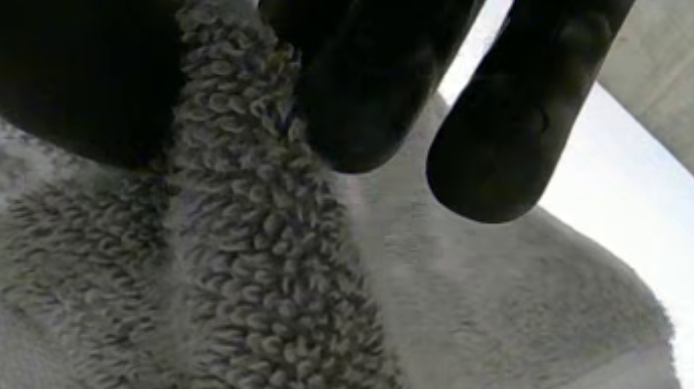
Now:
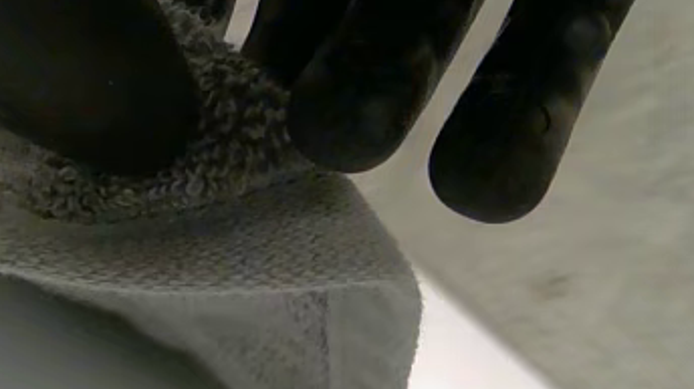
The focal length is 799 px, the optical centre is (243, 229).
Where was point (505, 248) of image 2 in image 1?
out of view
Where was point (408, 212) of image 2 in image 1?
out of view
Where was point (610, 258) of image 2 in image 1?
out of view
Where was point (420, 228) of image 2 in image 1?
out of view
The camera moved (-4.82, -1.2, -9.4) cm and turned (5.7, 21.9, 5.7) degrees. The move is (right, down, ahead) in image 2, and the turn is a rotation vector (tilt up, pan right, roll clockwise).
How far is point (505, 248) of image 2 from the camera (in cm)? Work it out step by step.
Match in image 1: out of view, so can't triangulate
Estimated depth ≈ 71.3 cm
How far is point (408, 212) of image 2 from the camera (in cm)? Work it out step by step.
Match in image 1: out of view, so can't triangulate
Estimated depth ≈ 76.2 cm
